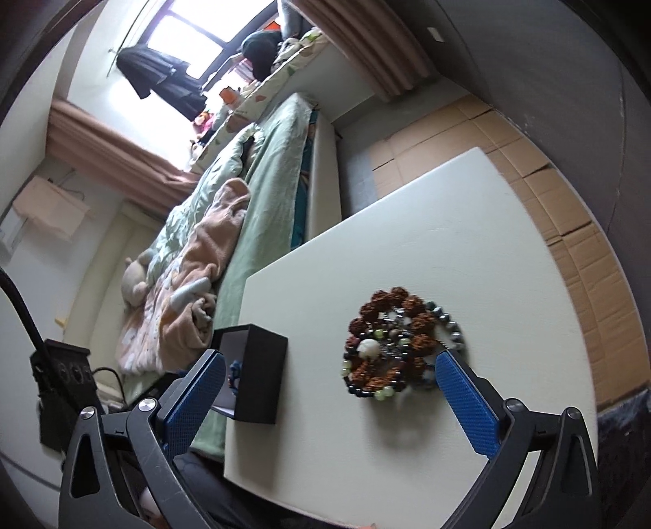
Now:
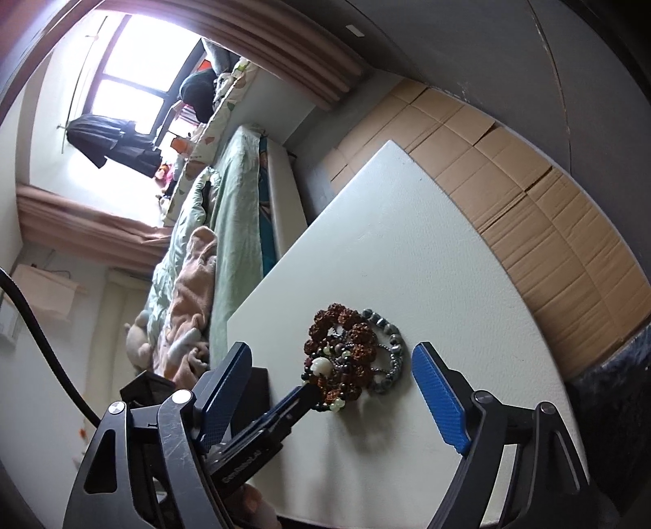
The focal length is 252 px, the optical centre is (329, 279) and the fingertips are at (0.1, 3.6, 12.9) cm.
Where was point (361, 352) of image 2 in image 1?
[425, 342]
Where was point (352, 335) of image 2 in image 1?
[416, 323]
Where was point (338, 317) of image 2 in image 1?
[404, 301]
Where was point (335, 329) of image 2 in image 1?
[386, 313]
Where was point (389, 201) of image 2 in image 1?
[470, 204]
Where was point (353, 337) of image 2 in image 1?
[418, 326]
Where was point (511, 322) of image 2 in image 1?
[568, 345]
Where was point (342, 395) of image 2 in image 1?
[394, 383]
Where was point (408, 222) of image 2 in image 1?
[488, 229]
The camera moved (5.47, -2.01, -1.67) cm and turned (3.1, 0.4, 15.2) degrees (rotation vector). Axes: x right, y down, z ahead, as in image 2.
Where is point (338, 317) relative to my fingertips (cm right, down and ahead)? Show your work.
Same point in image 1: (404, 301)
Lens distortion: small
Corrected for the turn = (404, 301) rotated by (-3.1, -0.4, -15.2) degrees = (407, 294)
Parallax in x = 407 - 338 = 69 px
Pixels from centre = 407 - 329 = 78 px
Depth = (focal length * move right - pixels from centre * move ahead) / parallax = (252 * 5.47 - 78 * (-1.67)) / 69 = (1378.44 - (-130.26)) / 69 = 1508.7 / 69 = 21.9 cm
Right of the camera = (x - centre x) * depth / focal length = (338 - 329) * 21.9 / 252 = 0.8 cm
Down from the camera = (y - centre y) * depth / focal length = (317 - 279) * 21.9 / 252 = 3.3 cm
From the fingertips = (right, down, depth) - fingertips = (0.8, 3.3, 21.9) - (0.1, 3.6, 12.9) = (0.7, -0.3, 9.0) cm
Between the fingers? no
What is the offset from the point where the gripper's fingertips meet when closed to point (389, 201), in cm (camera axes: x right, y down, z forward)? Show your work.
Same point in image 1: (470, 204)
Lens distortion: too large to triangulate
Depth: about 22.9 cm
Right of the camera: about 5.8 cm
Down from the camera: about -7.5 cm
From the fingertips = (right, down, depth) - fingertips = (5.8, -7.5, 22.9) - (0.1, 3.6, 12.9) = (5.7, -11.1, 10.0) cm
Between the fingers? no
